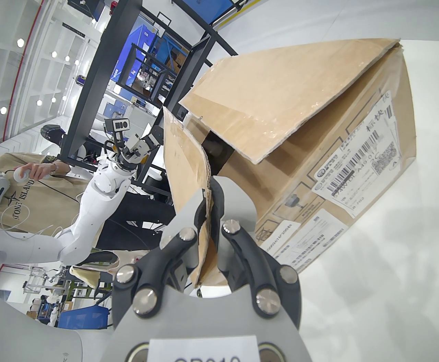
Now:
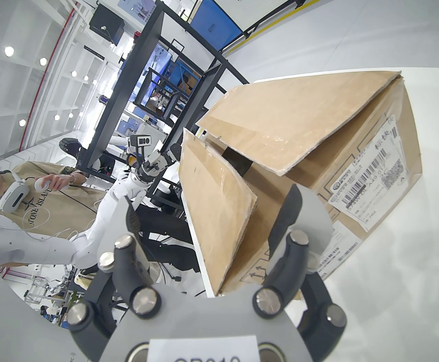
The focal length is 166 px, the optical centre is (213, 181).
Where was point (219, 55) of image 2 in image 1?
[210, 28]
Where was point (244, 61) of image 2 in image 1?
[237, 35]
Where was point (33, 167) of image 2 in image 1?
[12, 159]
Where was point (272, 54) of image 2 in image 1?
[266, 28]
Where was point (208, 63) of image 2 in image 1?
[197, 38]
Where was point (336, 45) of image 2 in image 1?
[334, 18]
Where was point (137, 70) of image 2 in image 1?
[116, 47]
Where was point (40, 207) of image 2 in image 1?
[23, 202]
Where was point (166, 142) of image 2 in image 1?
[154, 127]
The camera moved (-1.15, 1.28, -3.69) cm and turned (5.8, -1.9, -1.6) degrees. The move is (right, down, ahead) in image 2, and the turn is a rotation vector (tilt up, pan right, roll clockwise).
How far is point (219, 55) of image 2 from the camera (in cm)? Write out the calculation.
Same point in image 1: (210, 28)
Lens distortion: too large to triangulate
Estimated depth ≈ 73.9 cm
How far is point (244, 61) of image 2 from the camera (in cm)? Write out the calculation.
Same point in image 1: (237, 35)
Lens distortion: too large to triangulate
Estimated depth ≈ 271.7 cm
